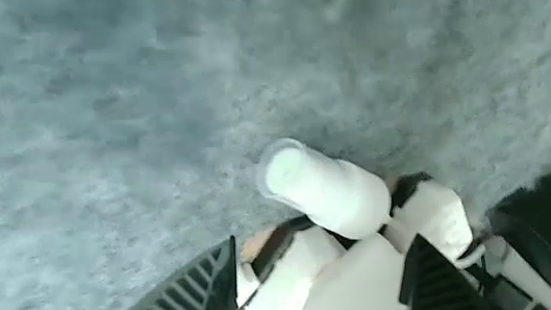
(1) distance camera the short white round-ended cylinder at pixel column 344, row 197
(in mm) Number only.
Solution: 151
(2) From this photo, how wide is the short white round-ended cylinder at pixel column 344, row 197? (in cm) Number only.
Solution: 2.2
